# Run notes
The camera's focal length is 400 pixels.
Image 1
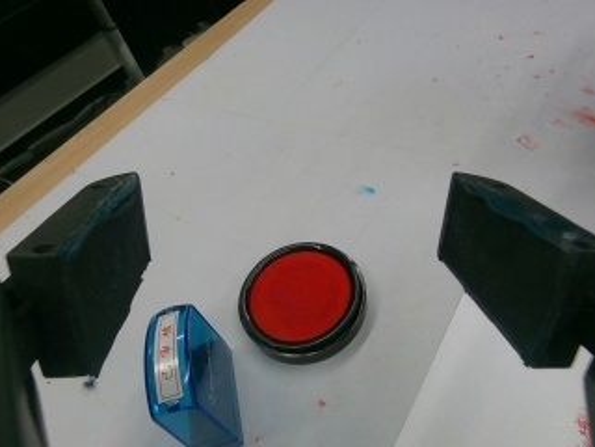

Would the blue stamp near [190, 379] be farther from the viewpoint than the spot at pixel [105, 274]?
Yes

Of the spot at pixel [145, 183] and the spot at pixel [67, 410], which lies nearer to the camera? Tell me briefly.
The spot at pixel [67, 410].

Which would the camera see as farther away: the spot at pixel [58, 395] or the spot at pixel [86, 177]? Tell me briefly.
The spot at pixel [86, 177] is the farther one.

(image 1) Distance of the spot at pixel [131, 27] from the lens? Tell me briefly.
The depth is 159.5 centimetres.

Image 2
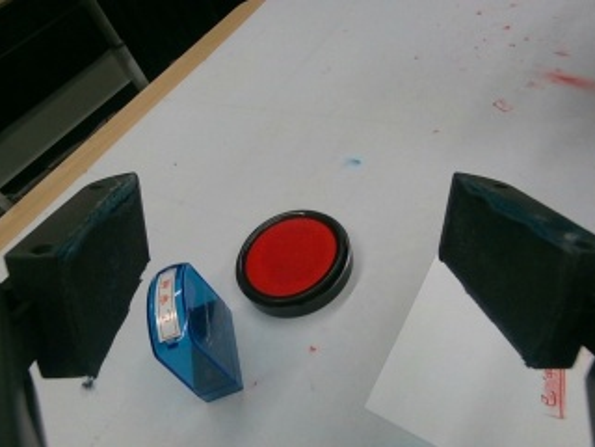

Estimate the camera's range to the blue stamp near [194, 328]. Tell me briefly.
I'd say 17.3 centimetres.

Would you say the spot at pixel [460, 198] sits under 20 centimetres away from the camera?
Yes

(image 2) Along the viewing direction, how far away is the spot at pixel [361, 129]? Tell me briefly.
Depth: 30.9 centimetres.

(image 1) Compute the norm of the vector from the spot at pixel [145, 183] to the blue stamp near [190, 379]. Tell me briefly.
Around 21.9 centimetres, point to point.

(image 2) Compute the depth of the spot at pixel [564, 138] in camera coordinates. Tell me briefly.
24.8 centimetres, roughly.

